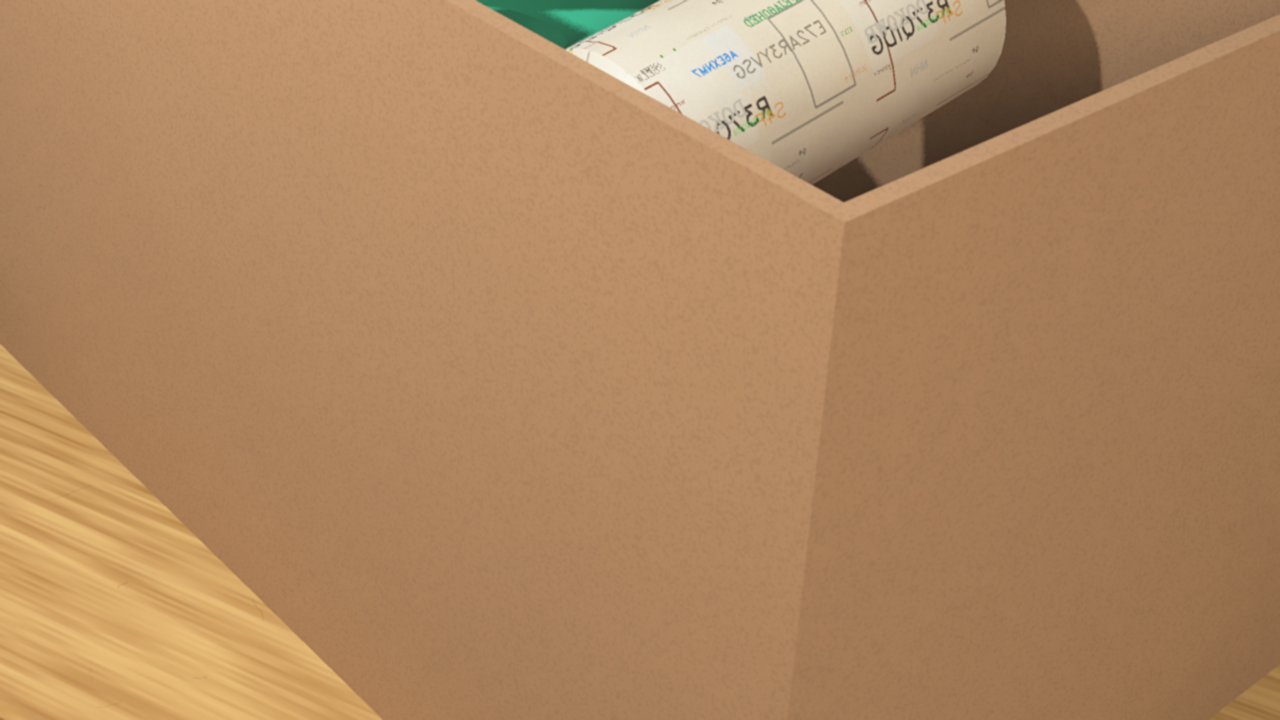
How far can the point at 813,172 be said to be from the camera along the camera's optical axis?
1.693ft

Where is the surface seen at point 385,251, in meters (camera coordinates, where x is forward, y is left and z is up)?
(0.415, 0.056, 0.024)

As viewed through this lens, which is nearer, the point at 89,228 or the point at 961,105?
the point at 89,228

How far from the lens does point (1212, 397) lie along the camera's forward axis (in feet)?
1.387

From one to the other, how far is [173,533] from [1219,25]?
0.339 meters

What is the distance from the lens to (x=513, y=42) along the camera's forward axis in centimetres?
34.9

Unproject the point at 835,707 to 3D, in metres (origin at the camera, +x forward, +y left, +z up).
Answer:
(0.370, -0.038, -0.068)

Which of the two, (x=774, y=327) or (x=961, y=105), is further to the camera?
(x=961, y=105)

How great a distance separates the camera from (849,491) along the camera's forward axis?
0.336 metres

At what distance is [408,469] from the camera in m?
0.444

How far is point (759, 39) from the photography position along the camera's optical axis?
19.49 inches

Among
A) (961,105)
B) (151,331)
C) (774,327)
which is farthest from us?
(961,105)

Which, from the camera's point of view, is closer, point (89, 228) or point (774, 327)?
point (774, 327)

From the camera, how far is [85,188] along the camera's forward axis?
0.537 meters

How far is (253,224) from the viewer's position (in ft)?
1.513

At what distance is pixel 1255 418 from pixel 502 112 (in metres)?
0.200

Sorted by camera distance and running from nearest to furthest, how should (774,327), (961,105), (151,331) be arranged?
(774,327) → (151,331) → (961,105)

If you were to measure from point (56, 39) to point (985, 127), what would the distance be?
11.37 inches

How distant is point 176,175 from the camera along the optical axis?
48.6 cm

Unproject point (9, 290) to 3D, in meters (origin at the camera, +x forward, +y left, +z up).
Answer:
(0.619, 0.207, 0.023)

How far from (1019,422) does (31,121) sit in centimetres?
32.2

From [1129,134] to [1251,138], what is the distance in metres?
0.047

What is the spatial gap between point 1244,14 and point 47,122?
33.9 cm
